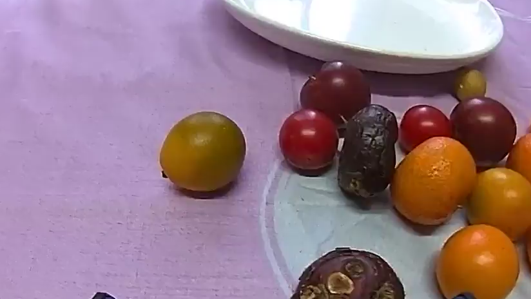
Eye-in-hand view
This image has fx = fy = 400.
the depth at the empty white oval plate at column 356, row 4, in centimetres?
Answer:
32.9
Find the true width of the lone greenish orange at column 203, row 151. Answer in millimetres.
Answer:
38
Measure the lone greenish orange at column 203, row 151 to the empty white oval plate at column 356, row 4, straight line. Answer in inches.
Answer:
9.4
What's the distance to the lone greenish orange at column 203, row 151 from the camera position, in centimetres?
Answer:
17.4
